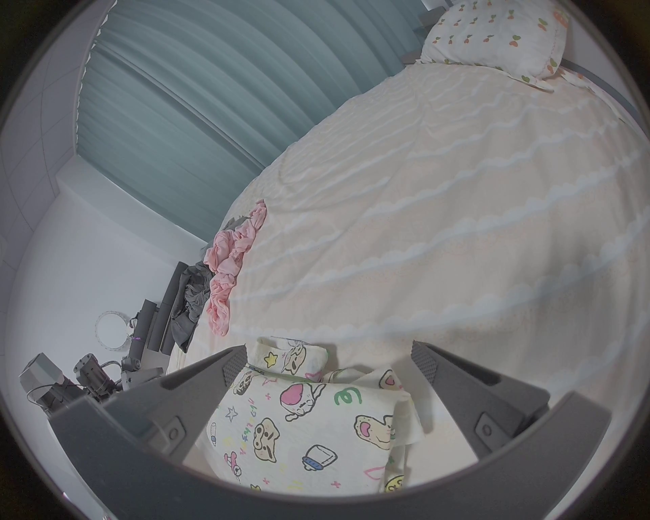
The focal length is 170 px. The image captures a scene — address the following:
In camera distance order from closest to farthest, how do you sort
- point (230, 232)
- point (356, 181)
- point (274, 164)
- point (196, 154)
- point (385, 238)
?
point (385, 238) → point (356, 181) → point (230, 232) → point (274, 164) → point (196, 154)

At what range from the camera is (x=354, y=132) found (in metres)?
0.440

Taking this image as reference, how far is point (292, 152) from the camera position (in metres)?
0.834

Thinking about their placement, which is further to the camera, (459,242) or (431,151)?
(431,151)

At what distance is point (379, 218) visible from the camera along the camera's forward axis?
0.223 meters

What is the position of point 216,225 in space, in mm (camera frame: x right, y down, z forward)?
(-1385, -447, 2015)

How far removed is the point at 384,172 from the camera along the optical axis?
26.7 cm

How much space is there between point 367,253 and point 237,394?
24.2 centimetres

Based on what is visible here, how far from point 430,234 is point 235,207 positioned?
1261 mm

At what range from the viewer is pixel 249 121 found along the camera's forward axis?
102.6 centimetres

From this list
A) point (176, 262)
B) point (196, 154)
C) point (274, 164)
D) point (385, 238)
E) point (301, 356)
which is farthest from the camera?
point (176, 262)

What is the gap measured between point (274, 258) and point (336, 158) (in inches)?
11.81

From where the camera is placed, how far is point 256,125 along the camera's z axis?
105.1cm

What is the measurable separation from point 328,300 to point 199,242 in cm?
275.3

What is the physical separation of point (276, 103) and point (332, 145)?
2.973ft

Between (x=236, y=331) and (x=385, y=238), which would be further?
(x=236, y=331)

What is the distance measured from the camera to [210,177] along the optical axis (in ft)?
4.654

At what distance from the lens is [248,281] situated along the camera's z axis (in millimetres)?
409

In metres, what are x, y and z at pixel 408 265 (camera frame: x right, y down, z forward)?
(0.087, 0.005, 0.171)

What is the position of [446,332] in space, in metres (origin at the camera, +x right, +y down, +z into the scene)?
(0.101, 0.060, 0.121)

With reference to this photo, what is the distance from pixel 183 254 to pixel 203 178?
123.0cm

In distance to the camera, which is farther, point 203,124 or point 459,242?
point 203,124

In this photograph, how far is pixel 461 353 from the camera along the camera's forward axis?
4.18 inches
